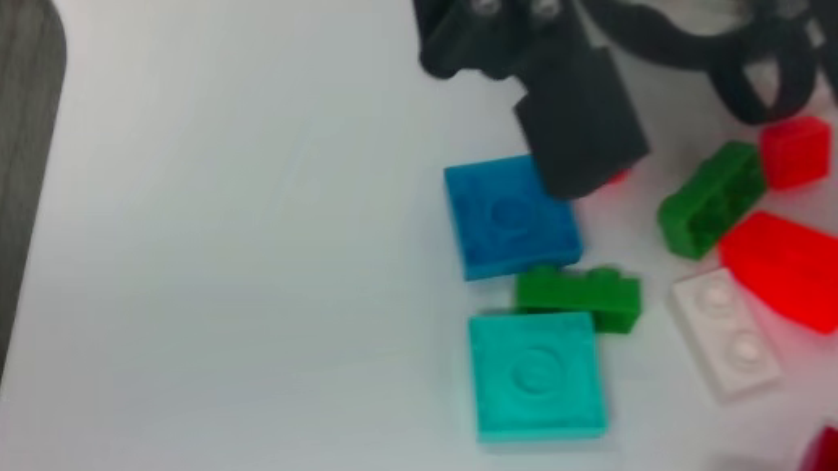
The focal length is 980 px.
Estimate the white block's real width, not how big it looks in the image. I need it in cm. 1.7
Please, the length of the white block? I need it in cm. 3.3
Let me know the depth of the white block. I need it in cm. 25.5
